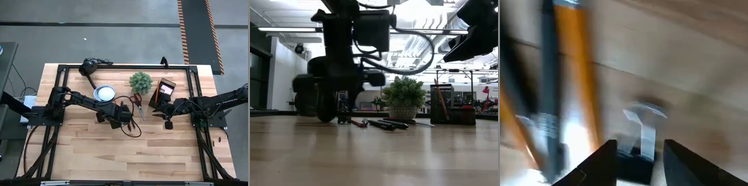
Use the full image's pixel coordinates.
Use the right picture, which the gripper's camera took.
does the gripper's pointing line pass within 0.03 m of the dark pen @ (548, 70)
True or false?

False.

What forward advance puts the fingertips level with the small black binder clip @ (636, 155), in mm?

Roughly 25 mm ahead of the tips.

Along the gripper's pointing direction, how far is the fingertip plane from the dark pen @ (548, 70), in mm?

9 mm or so.

